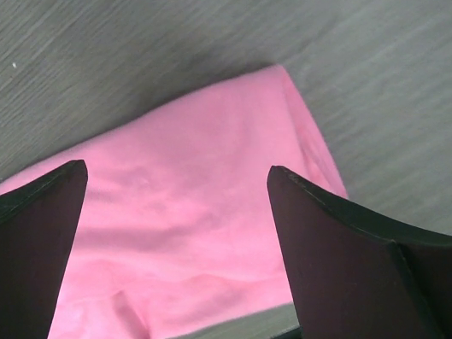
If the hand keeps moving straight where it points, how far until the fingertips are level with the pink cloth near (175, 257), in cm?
Approximately 0.7 cm.
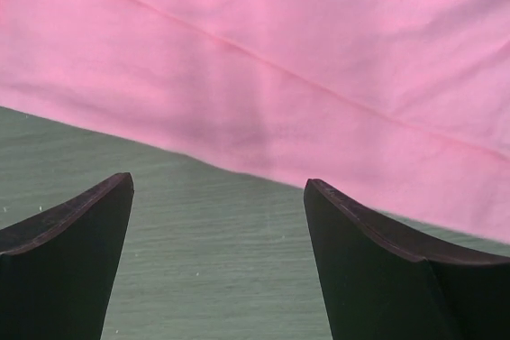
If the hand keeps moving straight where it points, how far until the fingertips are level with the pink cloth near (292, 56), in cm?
Approximately 12.8 cm.
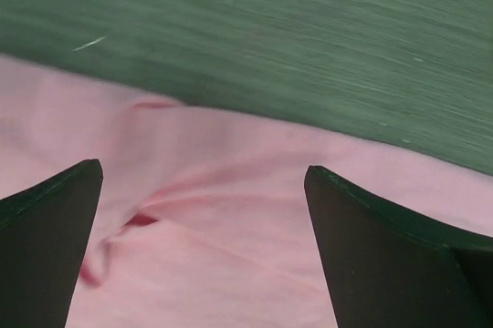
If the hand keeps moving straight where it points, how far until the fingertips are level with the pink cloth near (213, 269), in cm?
Approximately 1.0 cm.
